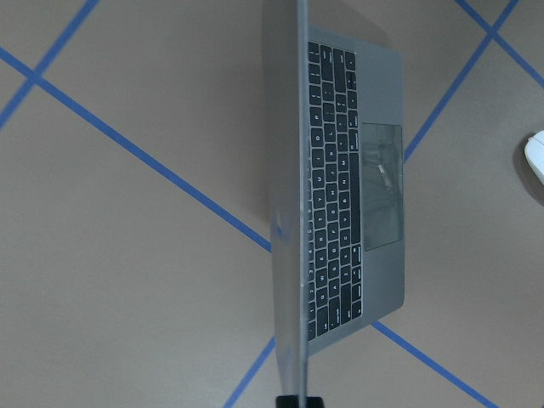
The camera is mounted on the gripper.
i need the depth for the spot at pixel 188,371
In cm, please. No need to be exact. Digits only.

48

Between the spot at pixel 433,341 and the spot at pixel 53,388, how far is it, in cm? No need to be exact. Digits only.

48

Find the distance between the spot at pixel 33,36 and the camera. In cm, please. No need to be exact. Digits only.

42

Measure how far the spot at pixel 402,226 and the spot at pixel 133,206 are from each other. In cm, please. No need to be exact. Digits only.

34

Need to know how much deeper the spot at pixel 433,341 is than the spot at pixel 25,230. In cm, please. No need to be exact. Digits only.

10

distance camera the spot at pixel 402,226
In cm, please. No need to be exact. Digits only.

52

